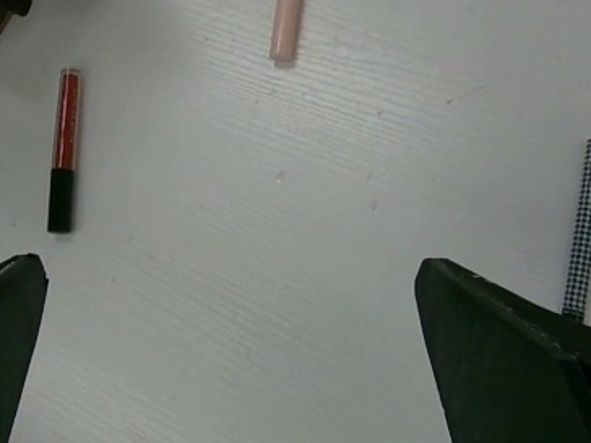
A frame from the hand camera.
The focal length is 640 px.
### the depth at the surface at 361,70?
354 mm

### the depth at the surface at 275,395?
334 mm

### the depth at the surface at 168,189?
364 mm

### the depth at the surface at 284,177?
352 mm

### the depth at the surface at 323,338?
334 mm

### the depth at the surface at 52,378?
358 mm

